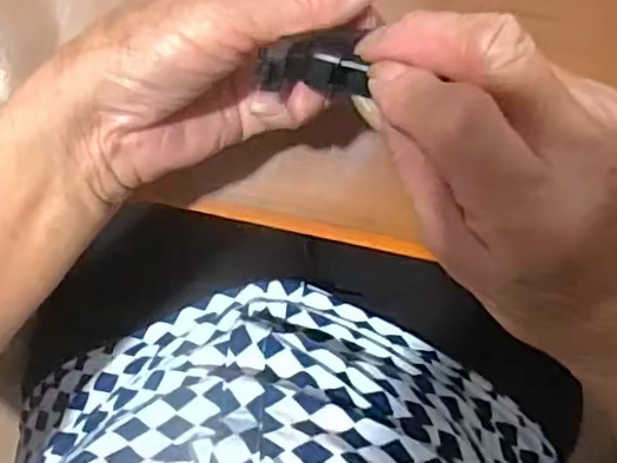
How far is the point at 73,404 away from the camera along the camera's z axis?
40.6 cm

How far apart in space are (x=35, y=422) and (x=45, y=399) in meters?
0.02

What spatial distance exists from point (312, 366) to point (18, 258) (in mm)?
184

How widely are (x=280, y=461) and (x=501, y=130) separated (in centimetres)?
18.2

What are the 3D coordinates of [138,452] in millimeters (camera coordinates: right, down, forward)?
(-79, 101, 298)

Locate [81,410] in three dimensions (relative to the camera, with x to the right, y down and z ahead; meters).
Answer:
(-0.144, 0.113, 0.404)

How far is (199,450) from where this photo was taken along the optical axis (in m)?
0.29

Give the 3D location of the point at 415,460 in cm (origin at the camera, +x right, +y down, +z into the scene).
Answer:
(4.7, 10.8, 33.1)

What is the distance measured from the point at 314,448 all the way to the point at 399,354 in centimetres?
13.1

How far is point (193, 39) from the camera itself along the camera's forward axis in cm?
20.9

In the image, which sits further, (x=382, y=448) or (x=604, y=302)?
(x=382, y=448)

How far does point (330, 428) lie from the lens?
0.33 meters

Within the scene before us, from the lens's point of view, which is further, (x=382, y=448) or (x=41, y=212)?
(x=382, y=448)

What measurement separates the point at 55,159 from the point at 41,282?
4.9cm

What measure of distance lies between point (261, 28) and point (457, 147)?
0.242 ft

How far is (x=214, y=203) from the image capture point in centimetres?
32.9

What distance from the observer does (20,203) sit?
0.22 meters

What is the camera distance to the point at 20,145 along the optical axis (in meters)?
0.21

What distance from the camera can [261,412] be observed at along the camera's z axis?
324 mm

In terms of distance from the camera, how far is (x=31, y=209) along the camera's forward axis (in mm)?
225
